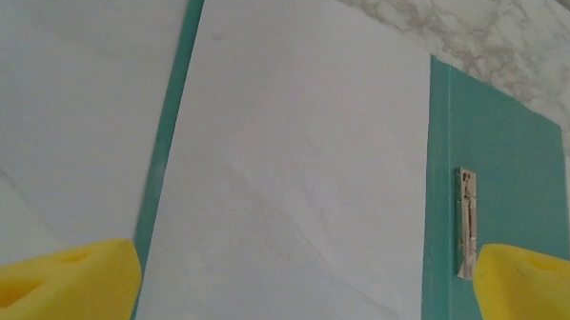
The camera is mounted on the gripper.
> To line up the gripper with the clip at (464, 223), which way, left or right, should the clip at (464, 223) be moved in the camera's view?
left
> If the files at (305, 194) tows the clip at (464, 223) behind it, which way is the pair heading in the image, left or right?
left
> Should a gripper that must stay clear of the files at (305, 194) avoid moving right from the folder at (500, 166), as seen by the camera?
no
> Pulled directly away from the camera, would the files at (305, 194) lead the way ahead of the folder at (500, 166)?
no
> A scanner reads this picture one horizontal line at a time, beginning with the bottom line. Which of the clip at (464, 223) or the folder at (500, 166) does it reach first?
the clip
